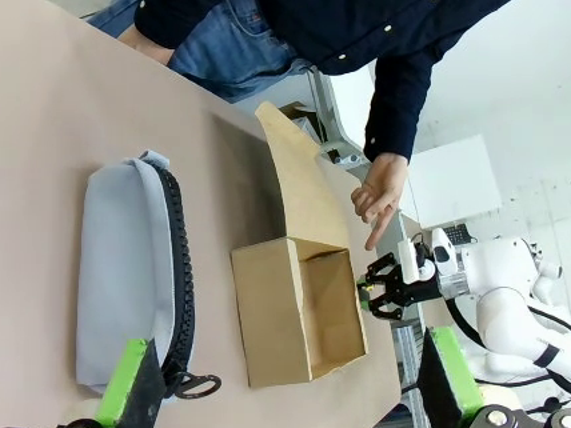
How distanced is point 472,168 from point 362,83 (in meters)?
0.986

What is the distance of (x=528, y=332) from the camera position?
73.9 centimetres

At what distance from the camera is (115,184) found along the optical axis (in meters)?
0.407

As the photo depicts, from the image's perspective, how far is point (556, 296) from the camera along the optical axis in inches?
120.15

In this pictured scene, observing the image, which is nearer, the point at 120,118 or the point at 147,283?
the point at 147,283

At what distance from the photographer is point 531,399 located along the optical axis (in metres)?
2.977

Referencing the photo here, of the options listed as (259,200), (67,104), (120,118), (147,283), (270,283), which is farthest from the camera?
(259,200)

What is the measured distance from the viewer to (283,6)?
69.3 centimetres

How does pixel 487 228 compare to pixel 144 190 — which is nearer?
pixel 144 190

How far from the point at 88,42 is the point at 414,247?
1.978 ft

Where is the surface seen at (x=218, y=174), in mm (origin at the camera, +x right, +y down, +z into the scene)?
(-92, -55, 656)

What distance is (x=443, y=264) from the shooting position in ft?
2.688

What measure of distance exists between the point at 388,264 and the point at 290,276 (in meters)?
0.363

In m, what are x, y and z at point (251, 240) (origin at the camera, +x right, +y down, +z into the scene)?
(-0.048, 0.038, 0.689)

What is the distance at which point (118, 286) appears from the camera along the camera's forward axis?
0.376 m

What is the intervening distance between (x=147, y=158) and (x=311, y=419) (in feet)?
1.625

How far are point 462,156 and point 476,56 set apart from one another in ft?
2.565

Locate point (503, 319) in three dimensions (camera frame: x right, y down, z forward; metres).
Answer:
(0.371, 0.180, 0.753)

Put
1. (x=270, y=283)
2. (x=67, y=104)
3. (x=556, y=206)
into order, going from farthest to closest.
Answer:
(x=556, y=206) > (x=270, y=283) > (x=67, y=104)

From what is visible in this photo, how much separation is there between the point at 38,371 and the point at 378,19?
65.0 cm

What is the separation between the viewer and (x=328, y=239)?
716 mm

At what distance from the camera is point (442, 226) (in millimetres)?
2459

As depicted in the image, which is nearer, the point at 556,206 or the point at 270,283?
the point at 270,283
